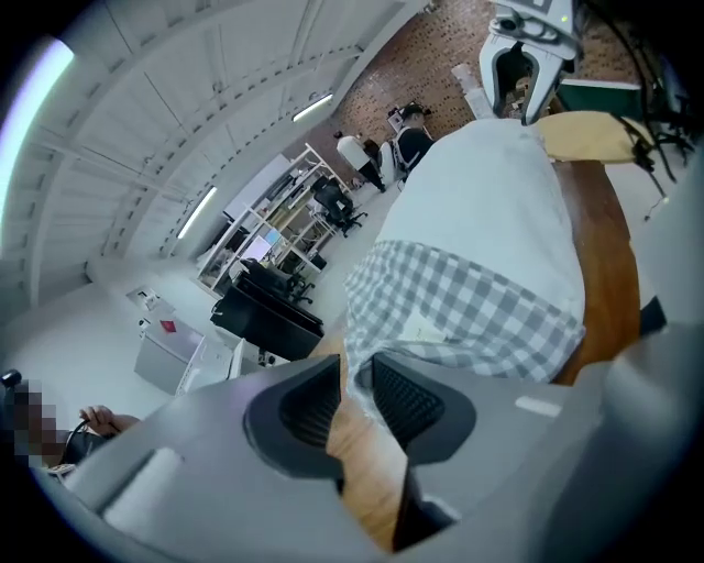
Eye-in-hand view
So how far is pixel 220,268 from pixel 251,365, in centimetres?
271.3 centimetres.
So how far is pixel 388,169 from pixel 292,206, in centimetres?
236.1 centimetres.
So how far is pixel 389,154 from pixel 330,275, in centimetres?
174.6 centimetres.
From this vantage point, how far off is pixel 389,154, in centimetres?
136.8 centimetres.
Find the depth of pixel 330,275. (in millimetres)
2484 millimetres.
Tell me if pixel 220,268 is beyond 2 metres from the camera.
Yes.
